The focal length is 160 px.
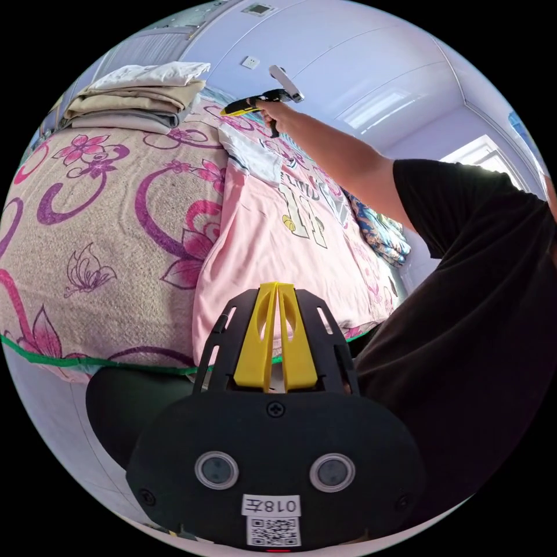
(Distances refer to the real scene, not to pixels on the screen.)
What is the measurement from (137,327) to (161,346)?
0.125 feet

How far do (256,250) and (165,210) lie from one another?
0.18 m

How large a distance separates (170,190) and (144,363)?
0.940 ft

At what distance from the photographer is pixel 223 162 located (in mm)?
370

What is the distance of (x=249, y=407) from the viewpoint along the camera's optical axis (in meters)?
0.05

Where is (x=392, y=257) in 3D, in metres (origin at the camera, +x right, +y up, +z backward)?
(0.952, 0.231, -1.196)

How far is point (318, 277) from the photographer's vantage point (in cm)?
42.8

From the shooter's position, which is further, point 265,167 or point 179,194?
point 265,167

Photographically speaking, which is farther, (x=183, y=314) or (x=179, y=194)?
(x=179, y=194)

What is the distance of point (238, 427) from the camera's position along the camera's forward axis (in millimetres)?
40

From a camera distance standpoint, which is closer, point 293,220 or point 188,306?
point 188,306

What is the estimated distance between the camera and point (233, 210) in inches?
12.59

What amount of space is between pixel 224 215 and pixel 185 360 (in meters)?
0.27

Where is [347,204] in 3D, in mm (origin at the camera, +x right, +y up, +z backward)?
(483, 584, -1057)

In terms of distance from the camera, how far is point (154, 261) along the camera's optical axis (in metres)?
0.18

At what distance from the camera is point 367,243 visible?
103.1 centimetres

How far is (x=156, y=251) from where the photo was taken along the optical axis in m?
0.19

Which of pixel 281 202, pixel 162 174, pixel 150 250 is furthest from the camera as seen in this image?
pixel 281 202

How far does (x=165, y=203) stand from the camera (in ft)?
0.71

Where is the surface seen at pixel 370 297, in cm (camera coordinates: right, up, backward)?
(39.4, -5.7, -65.8)

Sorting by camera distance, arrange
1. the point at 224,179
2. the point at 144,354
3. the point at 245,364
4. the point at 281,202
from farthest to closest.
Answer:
the point at 281,202 → the point at 224,179 → the point at 144,354 → the point at 245,364

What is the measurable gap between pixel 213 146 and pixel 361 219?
103.8 cm

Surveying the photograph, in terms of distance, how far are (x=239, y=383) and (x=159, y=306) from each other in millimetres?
179
